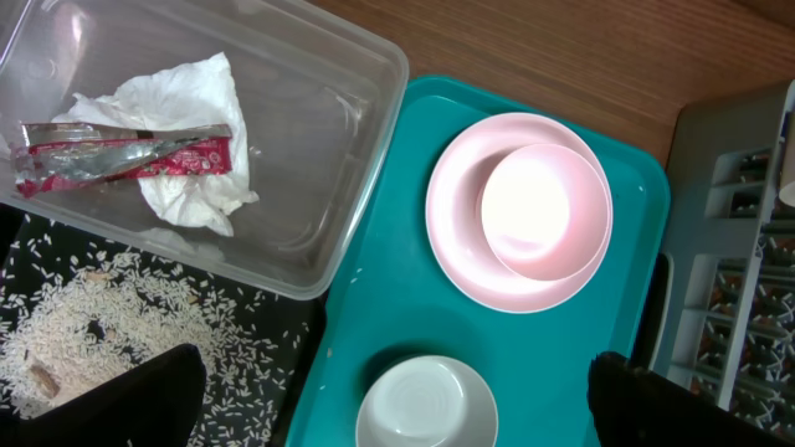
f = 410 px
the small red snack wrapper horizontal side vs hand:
Left.
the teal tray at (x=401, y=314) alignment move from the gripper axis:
Right: 0.3 cm and down: 16.9 cm.
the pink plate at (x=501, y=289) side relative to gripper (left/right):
Right.
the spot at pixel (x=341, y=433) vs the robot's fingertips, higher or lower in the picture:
Lower.
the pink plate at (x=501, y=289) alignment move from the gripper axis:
Right: 9.7 cm and down: 15.1 cm.
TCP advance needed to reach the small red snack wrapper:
16.0 cm.
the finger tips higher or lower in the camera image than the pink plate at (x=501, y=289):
Lower.
